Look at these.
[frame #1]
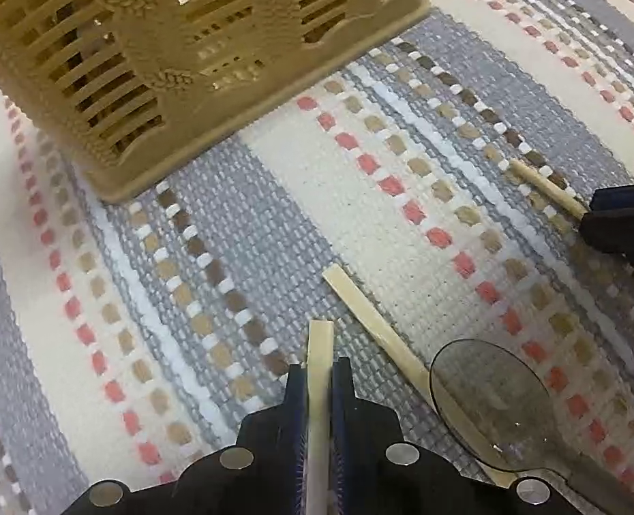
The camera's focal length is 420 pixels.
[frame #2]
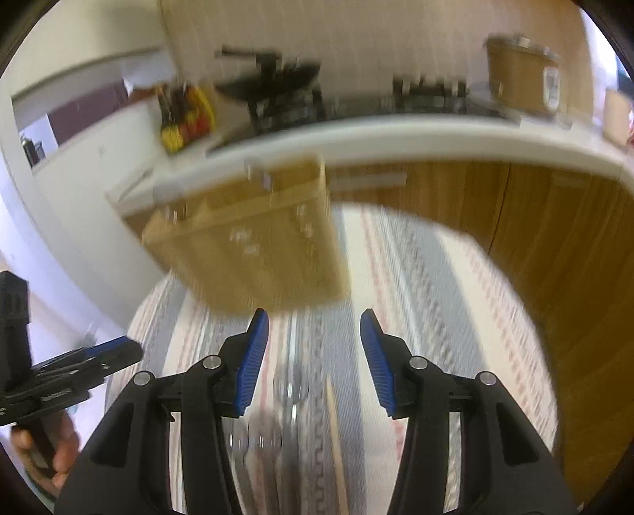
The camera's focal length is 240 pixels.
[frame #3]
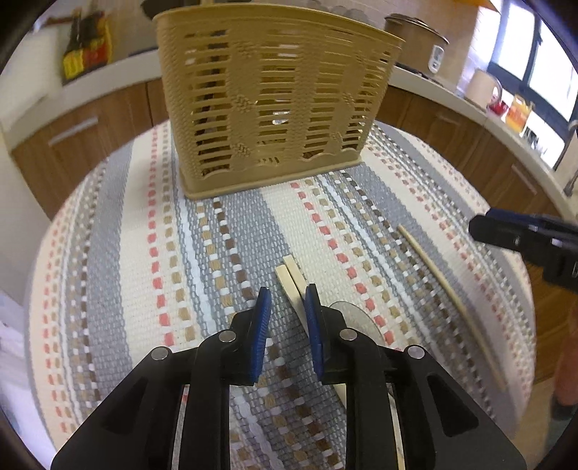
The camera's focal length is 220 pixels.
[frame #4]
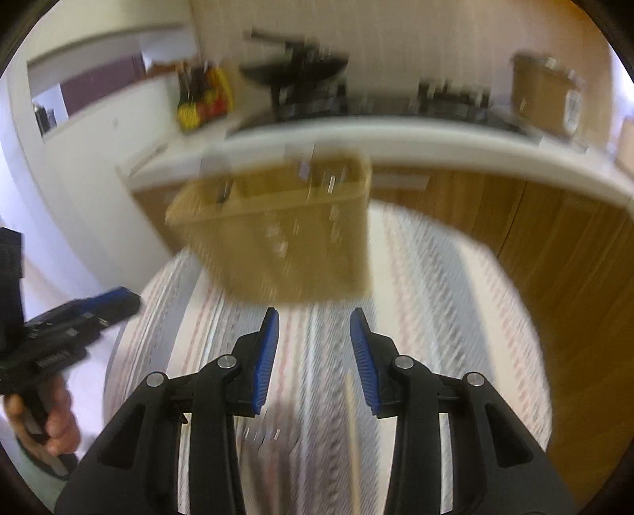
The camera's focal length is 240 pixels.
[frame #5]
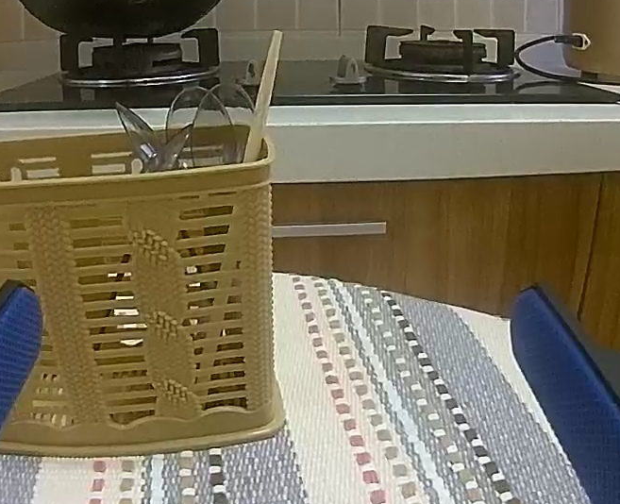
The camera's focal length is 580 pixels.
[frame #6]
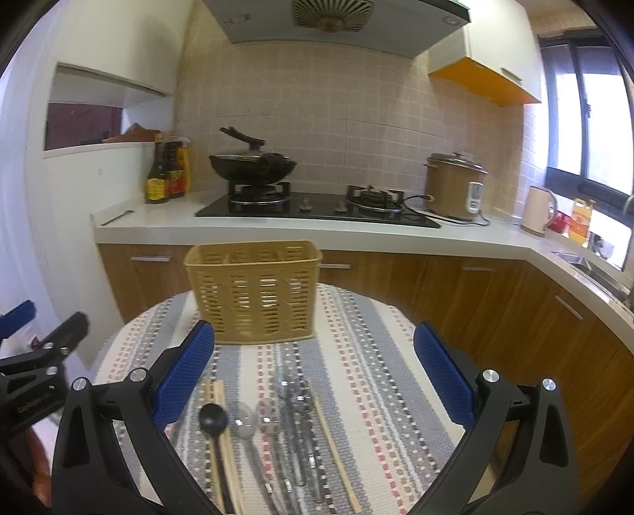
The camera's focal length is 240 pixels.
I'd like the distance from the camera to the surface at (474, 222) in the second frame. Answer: 448 millimetres
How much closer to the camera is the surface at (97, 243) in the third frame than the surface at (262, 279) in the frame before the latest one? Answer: 115 millimetres
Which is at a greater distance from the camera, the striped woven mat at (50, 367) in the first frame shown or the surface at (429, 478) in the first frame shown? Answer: The striped woven mat at (50, 367) in the first frame shown
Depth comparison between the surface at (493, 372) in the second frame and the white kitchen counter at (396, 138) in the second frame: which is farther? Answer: The white kitchen counter at (396, 138) in the second frame
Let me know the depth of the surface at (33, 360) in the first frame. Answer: 138 millimetres
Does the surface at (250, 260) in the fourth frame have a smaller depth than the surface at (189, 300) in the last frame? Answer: Yes
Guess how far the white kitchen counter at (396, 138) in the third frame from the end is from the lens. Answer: 344 millimetres
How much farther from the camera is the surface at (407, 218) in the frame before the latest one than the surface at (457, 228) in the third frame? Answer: 324 millimetres
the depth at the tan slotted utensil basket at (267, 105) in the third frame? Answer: 129 millimetres
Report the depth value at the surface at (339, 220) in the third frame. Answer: 173 millimetres
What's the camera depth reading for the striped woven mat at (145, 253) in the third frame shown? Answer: 136 millimetres
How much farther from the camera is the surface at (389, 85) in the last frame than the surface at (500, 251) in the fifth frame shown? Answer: 365 millimetres
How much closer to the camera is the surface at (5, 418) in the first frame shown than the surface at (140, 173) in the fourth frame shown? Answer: 357 millimetres
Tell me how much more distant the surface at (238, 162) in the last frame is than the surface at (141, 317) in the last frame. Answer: 286 millimetres
